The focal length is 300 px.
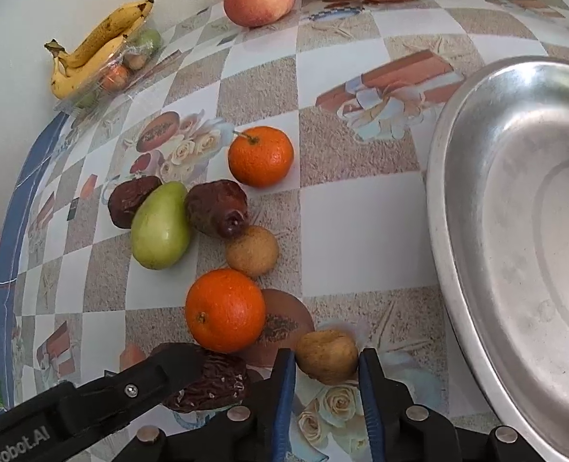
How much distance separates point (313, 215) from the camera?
15.6cm

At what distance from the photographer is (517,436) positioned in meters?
0.046

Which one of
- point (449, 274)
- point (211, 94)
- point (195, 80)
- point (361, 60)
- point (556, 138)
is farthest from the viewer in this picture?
point (195, 80)

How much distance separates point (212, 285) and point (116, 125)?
0.275 metres

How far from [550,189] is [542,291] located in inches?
2.26

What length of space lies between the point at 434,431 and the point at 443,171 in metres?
0.094

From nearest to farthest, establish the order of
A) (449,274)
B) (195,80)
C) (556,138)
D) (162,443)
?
(162,443), (449,274), (556,138), (195,80)

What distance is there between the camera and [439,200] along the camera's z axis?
10.1 centimetres

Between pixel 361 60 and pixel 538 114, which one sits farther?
pixel 361 60

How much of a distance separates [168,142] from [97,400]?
20.3 centimetres

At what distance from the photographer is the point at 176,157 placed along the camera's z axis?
21.7cm

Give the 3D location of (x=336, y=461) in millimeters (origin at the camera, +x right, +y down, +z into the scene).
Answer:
(21, 104, 105)

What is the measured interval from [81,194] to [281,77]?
235 millimetres

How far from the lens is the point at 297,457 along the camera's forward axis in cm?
11.2

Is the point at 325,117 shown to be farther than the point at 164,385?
Yes

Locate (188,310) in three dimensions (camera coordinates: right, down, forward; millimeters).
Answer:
(-45, 35, 129)

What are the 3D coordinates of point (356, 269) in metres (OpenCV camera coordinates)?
(0.034, 0.018, 0.137)

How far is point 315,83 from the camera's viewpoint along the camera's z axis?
0.188 meters

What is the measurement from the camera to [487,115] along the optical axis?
121 mm

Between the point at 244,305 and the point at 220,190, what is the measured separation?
5.6cm

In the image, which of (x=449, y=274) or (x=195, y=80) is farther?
(x=195, y=80)

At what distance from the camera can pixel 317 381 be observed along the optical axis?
12.3 cm

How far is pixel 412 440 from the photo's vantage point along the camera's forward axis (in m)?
0.058
